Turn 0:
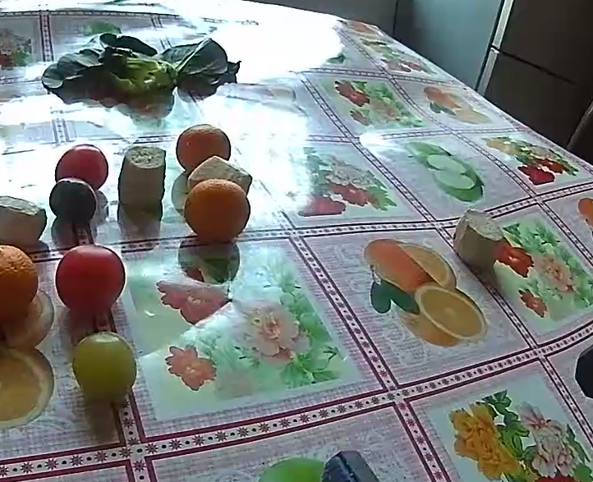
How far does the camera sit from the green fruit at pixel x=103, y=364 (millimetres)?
177 mm
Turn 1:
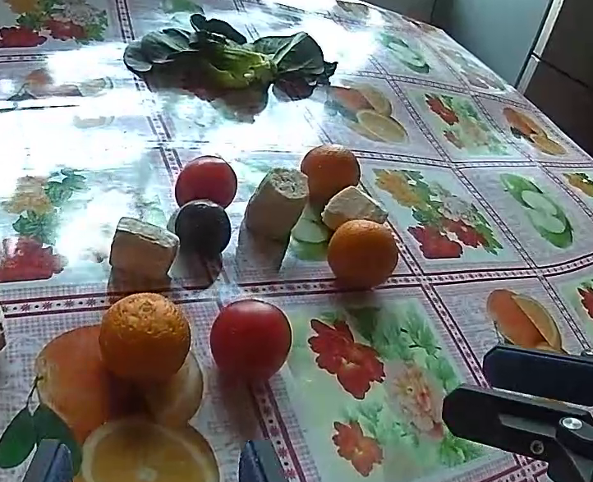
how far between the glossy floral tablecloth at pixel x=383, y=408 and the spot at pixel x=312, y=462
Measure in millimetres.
46 mm
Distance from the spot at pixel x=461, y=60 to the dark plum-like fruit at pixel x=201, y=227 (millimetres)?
521 mm
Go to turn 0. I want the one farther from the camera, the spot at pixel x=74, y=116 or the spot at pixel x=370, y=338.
the spot at pixel x=74, y=116
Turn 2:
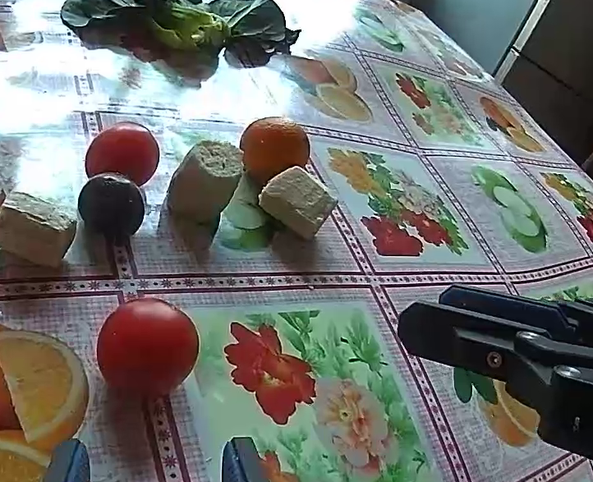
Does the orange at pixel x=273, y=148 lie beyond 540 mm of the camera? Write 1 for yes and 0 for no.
0
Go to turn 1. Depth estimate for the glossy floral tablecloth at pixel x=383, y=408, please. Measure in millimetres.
211 mm
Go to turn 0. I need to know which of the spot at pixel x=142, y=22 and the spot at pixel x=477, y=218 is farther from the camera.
the spot at pixel x=142, y=22
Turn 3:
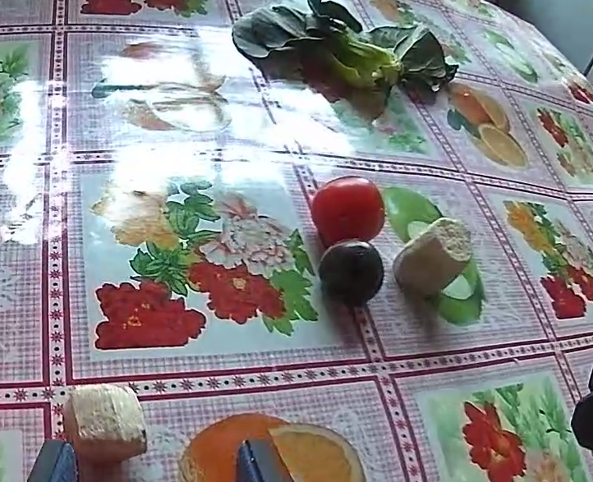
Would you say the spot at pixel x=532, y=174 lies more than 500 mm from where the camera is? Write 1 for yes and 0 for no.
0
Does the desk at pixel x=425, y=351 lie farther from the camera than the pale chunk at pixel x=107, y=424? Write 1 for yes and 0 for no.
1
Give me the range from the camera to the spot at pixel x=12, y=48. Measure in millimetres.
260 mm
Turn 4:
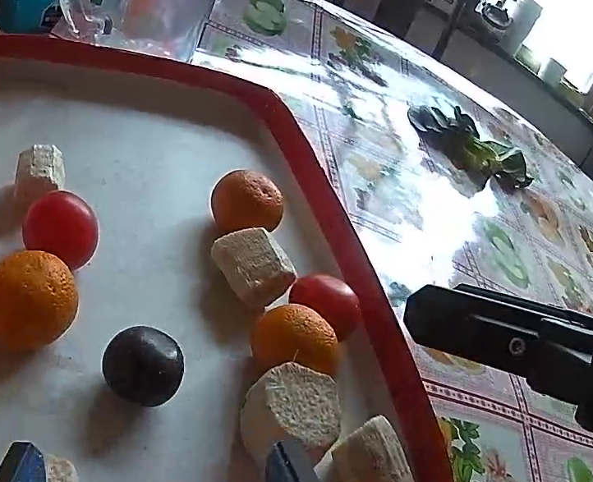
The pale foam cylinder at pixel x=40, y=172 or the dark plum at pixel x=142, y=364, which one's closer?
the dark plum
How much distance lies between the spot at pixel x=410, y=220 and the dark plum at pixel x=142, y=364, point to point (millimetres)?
268 mm
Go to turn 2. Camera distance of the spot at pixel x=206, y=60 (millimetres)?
340 mm
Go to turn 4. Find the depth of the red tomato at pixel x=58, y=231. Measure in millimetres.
175 mm
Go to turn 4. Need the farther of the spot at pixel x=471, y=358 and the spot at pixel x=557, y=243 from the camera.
the spot at pixel x=557, y=243
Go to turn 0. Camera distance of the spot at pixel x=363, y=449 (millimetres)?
201 mm
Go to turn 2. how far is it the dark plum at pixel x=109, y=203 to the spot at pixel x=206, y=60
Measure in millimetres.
190 mm
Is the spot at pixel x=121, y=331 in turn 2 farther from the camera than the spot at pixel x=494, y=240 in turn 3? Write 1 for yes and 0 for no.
0
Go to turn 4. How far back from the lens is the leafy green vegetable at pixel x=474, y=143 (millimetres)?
543 mm
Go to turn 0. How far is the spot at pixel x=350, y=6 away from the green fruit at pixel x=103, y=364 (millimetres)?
1861 mm
